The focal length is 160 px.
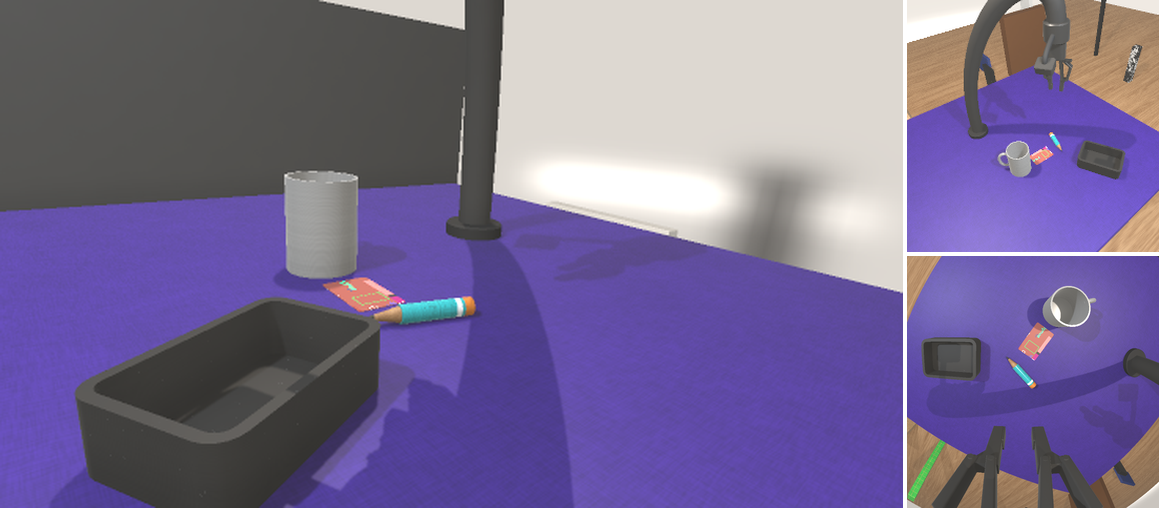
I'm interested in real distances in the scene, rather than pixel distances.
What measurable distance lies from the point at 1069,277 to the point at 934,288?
37.2cm

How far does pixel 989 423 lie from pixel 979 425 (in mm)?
36

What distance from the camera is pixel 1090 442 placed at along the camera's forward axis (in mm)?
527

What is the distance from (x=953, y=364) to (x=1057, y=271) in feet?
1.246

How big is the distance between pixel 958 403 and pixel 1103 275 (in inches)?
22.54

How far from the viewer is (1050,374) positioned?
42.9cm

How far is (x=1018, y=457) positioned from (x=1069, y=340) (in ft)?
1.406

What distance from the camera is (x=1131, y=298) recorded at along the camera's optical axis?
370mm

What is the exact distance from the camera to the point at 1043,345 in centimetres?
40.1

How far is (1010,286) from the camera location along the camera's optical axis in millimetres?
344

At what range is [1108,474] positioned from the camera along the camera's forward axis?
1.994m

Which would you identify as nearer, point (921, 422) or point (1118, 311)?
point (1118, 311)

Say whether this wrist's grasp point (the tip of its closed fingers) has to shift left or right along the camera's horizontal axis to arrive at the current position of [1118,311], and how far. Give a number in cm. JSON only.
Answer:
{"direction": "right", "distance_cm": 26.5}

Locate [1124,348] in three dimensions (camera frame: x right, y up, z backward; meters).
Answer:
(0.282, 0.100, -0.420)

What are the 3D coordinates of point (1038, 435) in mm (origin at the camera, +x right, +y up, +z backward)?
(5, -46, -130)

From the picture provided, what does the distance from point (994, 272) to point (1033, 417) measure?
42.4cm

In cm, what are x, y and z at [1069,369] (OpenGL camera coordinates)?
(10.3, 3.4, -42.9)

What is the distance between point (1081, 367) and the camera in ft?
1.408

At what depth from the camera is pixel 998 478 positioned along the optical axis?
1.827 metres

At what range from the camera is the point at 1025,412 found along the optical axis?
46.3cm

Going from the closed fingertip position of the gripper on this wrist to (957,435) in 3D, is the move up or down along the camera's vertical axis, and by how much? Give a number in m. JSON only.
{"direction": "down", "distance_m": 0.141}

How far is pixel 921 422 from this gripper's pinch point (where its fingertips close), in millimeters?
503
